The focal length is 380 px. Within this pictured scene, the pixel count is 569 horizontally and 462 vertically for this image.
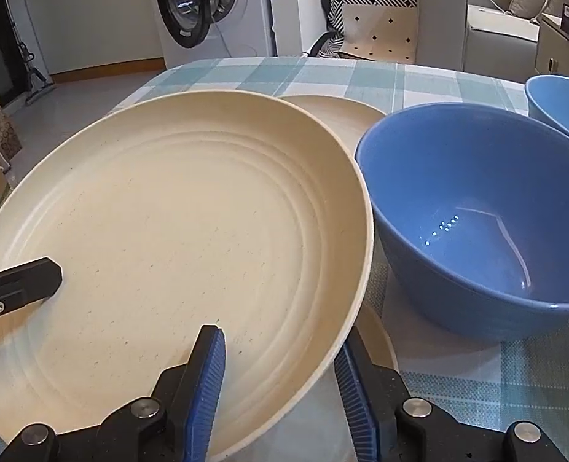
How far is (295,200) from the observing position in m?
0.170

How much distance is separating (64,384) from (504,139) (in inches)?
11.44

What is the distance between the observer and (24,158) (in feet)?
4.884

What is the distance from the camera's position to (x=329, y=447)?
0.156 meters

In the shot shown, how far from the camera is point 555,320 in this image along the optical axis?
123 millimetres

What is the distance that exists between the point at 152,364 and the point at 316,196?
9.8cm

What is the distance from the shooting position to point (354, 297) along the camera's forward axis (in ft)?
0.379

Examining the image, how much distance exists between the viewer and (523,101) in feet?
1.372

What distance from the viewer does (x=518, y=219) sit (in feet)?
0.745

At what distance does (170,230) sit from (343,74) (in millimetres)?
416

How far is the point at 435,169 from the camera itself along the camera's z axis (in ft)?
0.778

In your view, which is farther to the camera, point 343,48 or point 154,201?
point 343,48

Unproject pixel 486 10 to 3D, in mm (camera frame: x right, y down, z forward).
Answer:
(887, -976, 1271)

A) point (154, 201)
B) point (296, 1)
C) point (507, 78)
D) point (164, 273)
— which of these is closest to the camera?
point (164, 273)

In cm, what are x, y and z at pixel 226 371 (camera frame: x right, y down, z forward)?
(-2.1, 5.1, 12.9)

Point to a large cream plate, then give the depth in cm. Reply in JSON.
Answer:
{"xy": [168, 250], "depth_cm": 16.7}

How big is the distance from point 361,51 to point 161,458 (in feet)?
7.008

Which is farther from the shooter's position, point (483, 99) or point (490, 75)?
point (490, 75)
